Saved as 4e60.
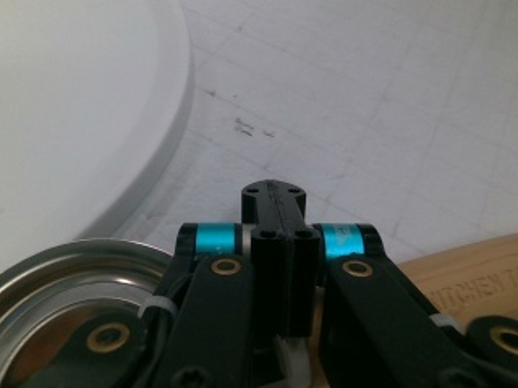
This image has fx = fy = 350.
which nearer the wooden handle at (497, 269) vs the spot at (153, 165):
The wooden handle at (497, 269).
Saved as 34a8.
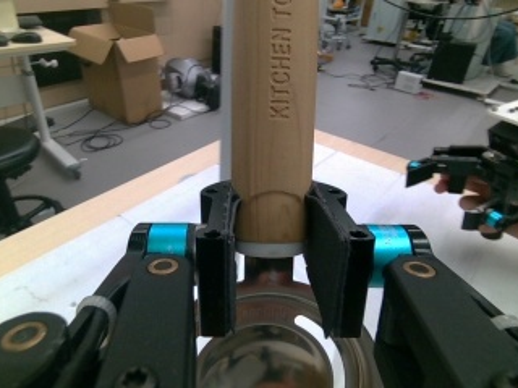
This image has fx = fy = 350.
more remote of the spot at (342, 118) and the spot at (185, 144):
The spot at (342, 118).
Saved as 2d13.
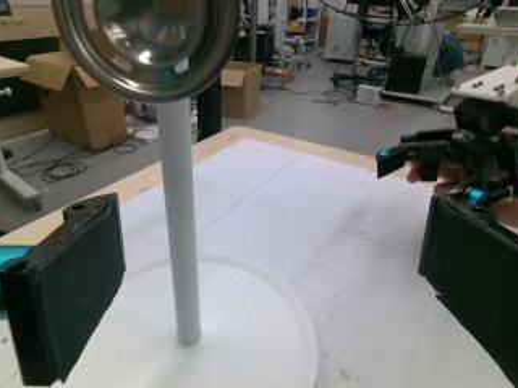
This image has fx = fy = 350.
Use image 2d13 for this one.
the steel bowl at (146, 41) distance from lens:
0.153 m.
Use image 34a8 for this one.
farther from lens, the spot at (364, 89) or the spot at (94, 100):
The spot at (364, 89).
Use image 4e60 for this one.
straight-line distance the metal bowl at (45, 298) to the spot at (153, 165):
0.050 m.
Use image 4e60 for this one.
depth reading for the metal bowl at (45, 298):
0.079 m.
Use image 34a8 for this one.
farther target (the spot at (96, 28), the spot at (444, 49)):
The spot at (444, 49).
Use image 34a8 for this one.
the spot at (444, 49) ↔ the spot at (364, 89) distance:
0.803 m.
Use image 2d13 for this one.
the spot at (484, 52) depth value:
4.949 m.
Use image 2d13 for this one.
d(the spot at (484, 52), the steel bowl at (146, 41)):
6.010 m.
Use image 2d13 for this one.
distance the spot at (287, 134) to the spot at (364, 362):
2.467 m.
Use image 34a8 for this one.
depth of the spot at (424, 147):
2.380 m.
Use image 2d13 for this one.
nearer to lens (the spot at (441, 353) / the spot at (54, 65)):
The spot at (441, 353).
